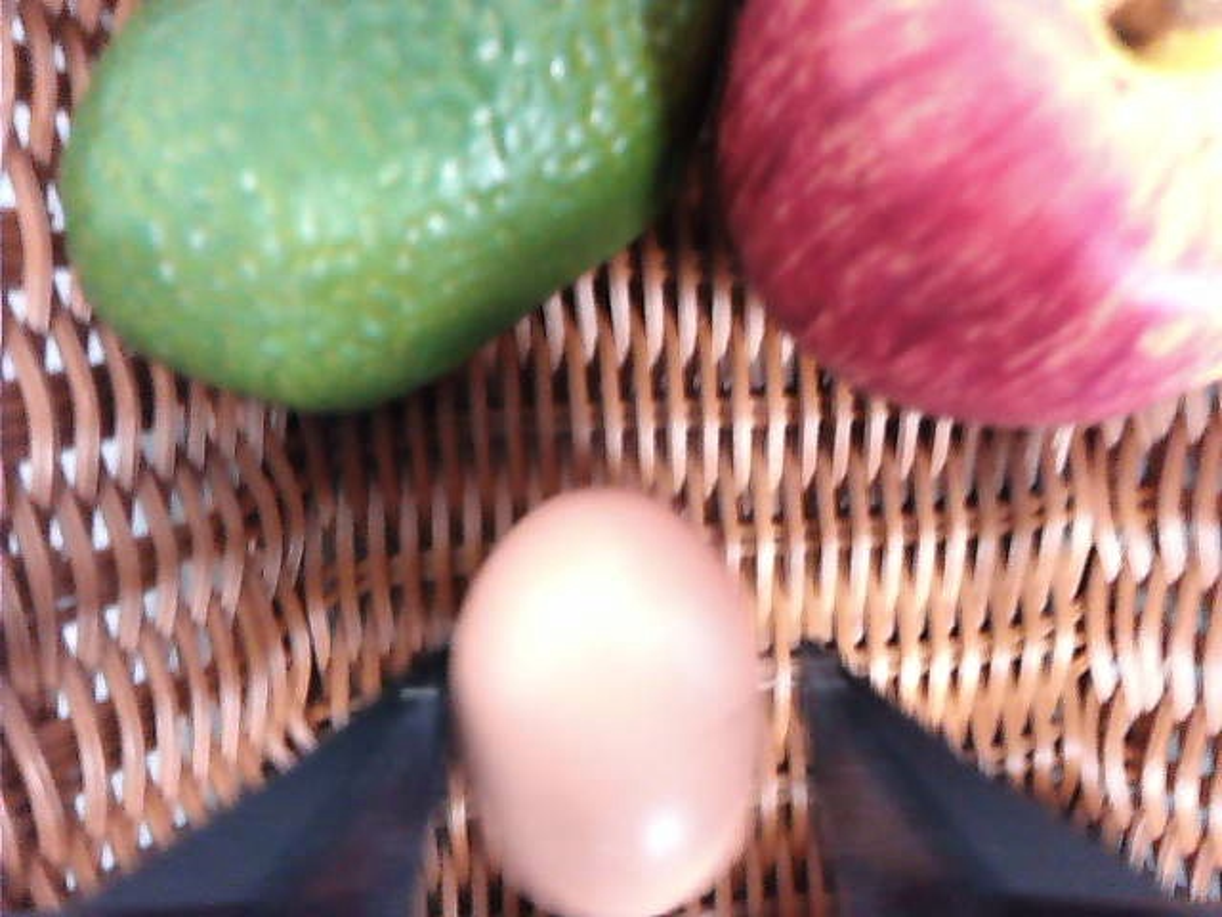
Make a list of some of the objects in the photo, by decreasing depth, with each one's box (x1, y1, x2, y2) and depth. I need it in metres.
- brown wicker basket: [0, 0, 1222, 915]; 0.124 m
- green avocado: [61, 0, 726, 411]; 0.082 m
- red apple: [718, 0, 1222, 424]; 0.070 m

